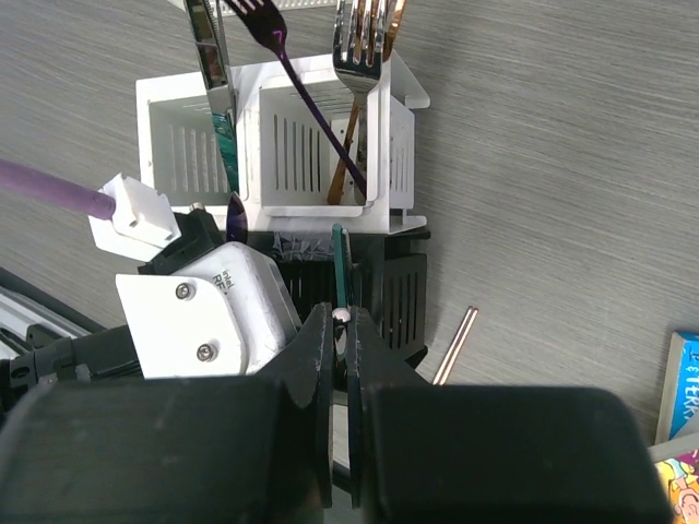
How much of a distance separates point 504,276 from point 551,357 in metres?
0.077

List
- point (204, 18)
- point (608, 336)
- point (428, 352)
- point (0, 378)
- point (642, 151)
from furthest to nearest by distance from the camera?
point (428, 352) > point (608, 336) > point (642, 151) > point (204, 18) > point (0, 378)

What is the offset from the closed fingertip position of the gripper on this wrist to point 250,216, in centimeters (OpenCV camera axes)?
(-6.2, -4.7, 12.7)

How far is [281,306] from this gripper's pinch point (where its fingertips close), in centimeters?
2.5

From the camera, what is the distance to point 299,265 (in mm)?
266

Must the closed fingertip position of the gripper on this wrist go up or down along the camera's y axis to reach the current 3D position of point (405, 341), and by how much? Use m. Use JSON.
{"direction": "down", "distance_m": 0.036}

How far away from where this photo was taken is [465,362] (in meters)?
0.377

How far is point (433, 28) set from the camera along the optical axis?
0.352m

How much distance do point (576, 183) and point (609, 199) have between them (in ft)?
0.088

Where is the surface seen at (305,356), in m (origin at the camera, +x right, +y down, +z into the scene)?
(-0.010, 0.021, 0.097)

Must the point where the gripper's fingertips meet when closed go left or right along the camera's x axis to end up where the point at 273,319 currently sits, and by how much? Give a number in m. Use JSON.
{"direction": "left", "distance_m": 0.020}

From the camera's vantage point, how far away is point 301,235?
268mm

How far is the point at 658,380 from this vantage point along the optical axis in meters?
0.327

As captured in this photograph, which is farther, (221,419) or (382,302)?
(382,302)

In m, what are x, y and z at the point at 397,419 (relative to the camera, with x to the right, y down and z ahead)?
(0.004, 0.015, 0.041)

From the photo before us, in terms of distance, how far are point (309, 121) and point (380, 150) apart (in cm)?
10.3

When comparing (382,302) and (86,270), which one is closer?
(382,302)

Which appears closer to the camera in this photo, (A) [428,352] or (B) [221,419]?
(B) [221,419]

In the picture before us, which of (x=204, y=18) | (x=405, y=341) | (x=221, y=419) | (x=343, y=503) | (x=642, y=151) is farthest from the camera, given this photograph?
(x=343, y=503)

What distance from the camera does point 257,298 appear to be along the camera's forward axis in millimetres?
124

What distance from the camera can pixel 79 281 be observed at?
0.528 meters

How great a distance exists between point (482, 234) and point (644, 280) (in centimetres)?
12.5

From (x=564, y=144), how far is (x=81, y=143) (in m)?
0.516

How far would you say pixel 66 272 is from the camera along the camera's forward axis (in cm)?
53.4

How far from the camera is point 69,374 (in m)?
0.172

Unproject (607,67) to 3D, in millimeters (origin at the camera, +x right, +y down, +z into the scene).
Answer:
(190, -144, 314)
